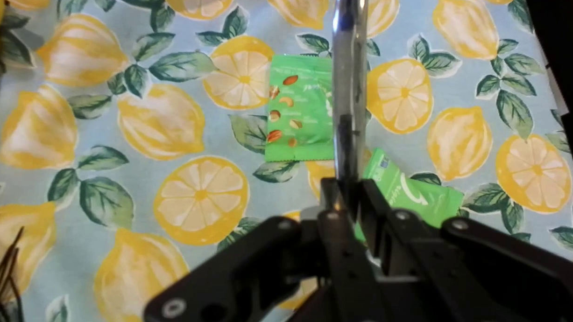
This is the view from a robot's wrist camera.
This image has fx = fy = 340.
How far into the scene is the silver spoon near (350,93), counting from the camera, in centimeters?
16.4 cm

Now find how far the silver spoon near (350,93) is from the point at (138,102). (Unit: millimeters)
221 mm

